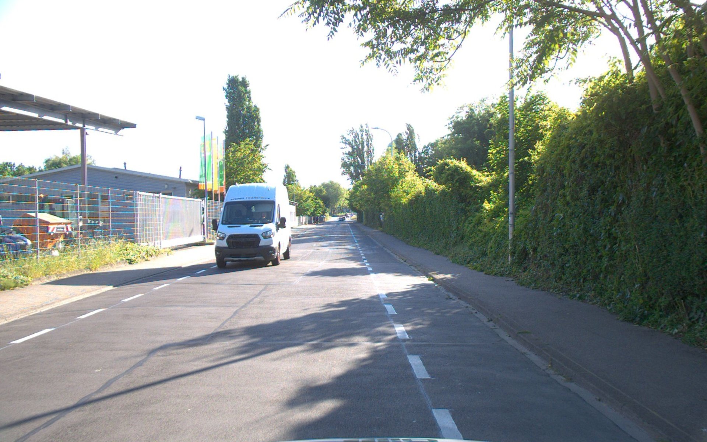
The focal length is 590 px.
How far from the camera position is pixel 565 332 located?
772cm

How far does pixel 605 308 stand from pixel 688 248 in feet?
6.56

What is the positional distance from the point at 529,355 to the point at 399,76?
4548 millimetres

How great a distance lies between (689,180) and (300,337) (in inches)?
204

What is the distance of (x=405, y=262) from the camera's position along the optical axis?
22.0 m

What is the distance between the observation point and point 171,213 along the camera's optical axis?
29729mm

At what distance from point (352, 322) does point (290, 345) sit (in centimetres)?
180

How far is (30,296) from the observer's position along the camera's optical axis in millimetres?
13590

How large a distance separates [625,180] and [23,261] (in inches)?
590

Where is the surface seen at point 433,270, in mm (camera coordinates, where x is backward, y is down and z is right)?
(-17357, 1491, 2160)

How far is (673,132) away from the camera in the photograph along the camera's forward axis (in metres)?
7.55

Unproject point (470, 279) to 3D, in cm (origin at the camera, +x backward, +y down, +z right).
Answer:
(-1447, 144, 271)

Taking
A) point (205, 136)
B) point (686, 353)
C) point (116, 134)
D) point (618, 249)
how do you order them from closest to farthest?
point (686, 353) → point (618, 249) → point (116, 134) → point (205, 136)

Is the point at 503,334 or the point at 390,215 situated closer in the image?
the point at 503,334

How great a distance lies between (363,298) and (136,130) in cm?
1997

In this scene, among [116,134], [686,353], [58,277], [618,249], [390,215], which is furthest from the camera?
[390,215]

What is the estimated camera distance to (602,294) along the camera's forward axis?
9.31m

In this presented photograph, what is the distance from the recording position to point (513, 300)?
10.4 metres

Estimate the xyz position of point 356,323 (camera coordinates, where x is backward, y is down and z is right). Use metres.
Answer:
(-8.92, 1.52, -0.05)

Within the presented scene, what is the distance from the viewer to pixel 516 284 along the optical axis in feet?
42.0

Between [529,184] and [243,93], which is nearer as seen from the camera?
[529,184]

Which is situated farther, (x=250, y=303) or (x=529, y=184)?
(x=529, y=184)

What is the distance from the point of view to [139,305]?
1125 centimetres
